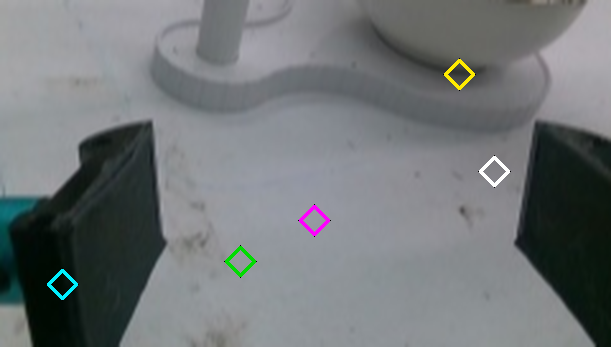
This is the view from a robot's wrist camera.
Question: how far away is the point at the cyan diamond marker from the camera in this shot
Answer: 6.9 centimetres from the camera.

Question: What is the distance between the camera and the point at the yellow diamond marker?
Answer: Approximately 31.0 centimetres.

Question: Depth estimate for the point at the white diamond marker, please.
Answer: It's roughly 27.2 centimetres from the lens.

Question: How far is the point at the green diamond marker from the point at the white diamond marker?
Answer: The distance is about 14.4 centimetres.

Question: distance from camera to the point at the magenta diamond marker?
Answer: Looks like 21.4 centimetres.

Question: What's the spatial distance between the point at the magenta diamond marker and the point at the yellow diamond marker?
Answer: It comes to 14.6 centimetres.

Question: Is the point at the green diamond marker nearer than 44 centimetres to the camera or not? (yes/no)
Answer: yes

